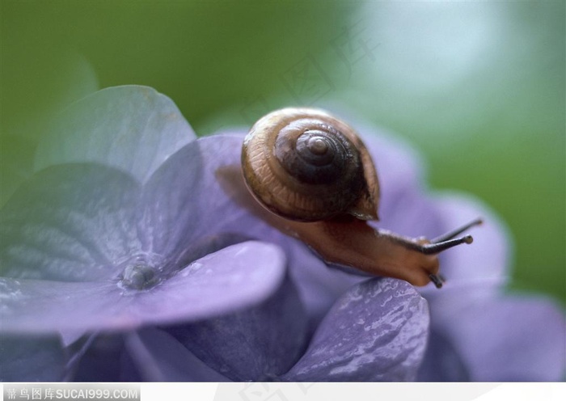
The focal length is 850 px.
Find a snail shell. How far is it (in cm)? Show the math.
Pixel: (310, 166)
Opposite edges: (245, 139), (378, 197)
Apparent span = sqrt((378 - 245)**2 + (197 - 139)**2) = 145 px
Real span ~ 1.5 cm
Depth = focal length * real span / apparent span = 850 * 1.5 / 145 = 8.8 cm
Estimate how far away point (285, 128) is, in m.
0.09
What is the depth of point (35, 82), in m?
0.11
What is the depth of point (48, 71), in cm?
11.1
